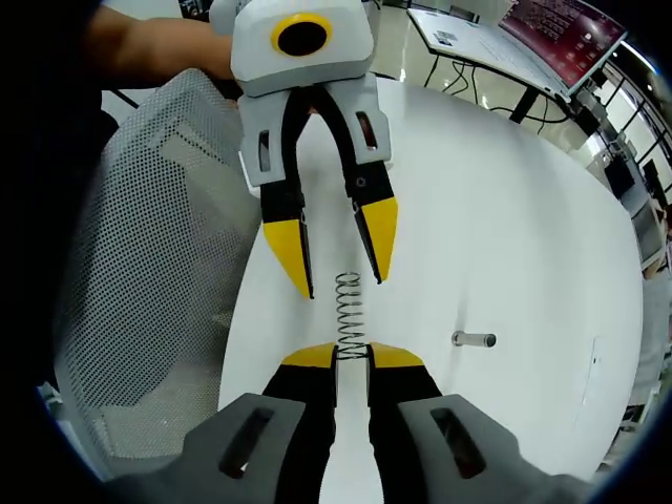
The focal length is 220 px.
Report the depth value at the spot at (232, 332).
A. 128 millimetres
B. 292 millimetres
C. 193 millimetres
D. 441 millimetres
C
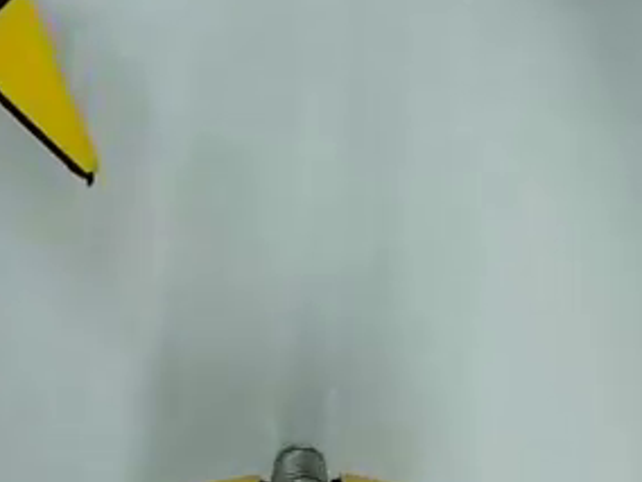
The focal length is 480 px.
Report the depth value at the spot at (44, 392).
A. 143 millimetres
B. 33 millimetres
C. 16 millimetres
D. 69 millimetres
A
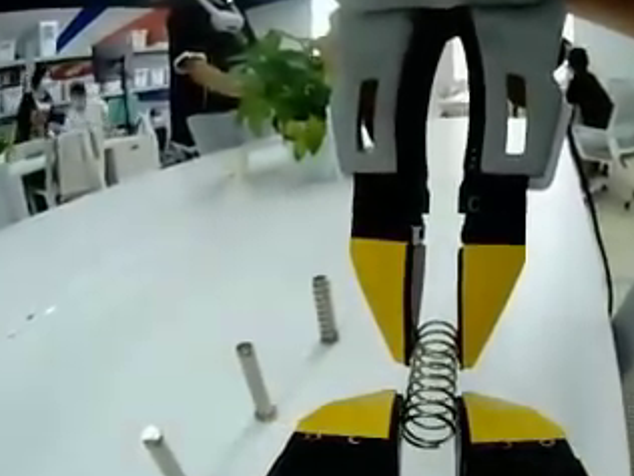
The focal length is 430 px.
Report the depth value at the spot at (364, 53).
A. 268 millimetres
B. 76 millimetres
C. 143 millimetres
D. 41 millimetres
C
